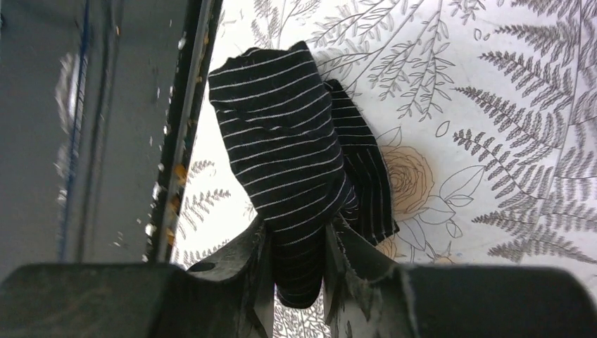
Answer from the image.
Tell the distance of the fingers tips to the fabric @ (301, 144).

4.7 cm

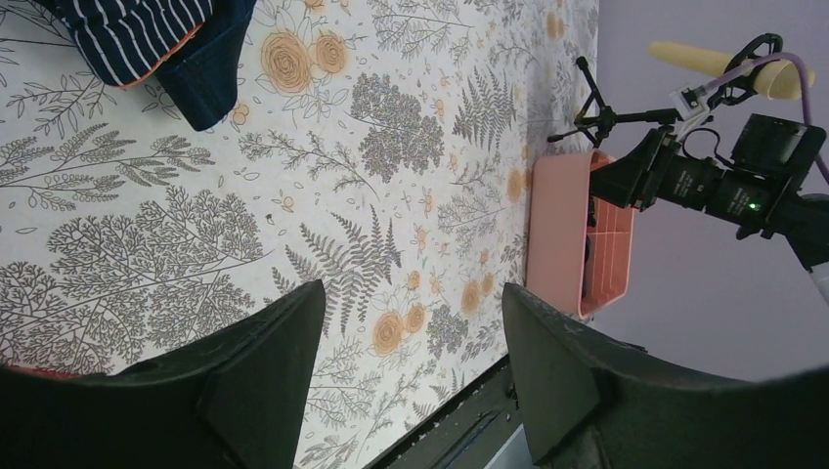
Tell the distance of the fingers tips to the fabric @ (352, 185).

20.4 cm

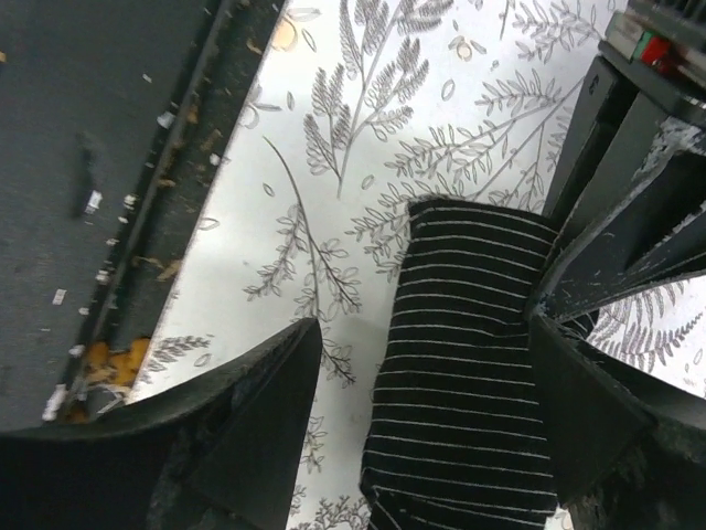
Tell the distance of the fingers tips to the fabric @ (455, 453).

4.1 cm

